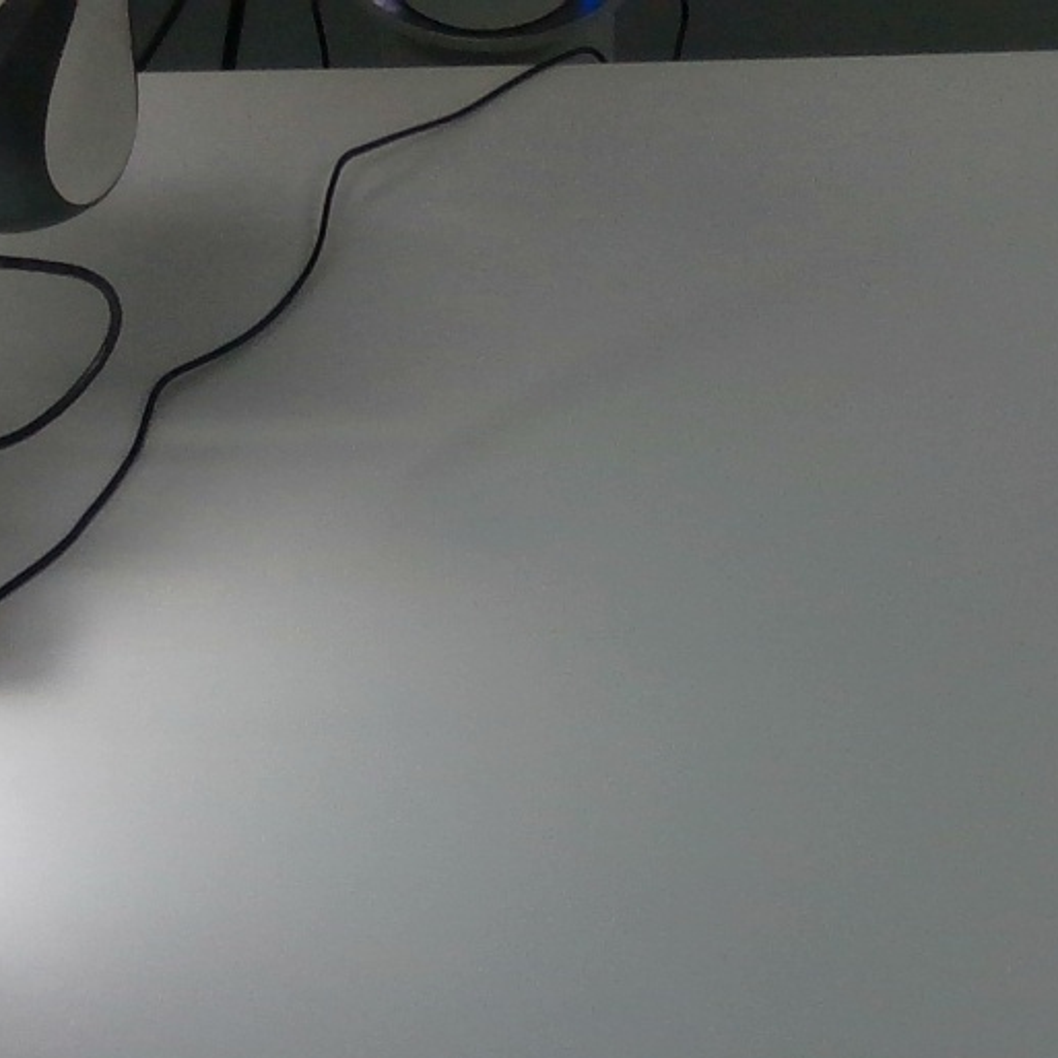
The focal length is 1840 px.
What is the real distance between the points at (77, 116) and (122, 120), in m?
0.028
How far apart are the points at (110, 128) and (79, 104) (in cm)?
2.1
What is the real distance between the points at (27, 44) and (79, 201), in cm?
6.7
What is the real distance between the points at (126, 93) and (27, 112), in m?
0.052
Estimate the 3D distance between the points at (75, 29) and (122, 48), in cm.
2.9
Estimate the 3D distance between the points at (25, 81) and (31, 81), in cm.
0.3
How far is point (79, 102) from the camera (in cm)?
71.6
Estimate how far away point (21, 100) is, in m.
0.702
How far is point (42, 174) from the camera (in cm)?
72.2
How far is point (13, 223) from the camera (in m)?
0.746
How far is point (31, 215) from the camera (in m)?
0.742
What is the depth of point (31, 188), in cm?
72.6
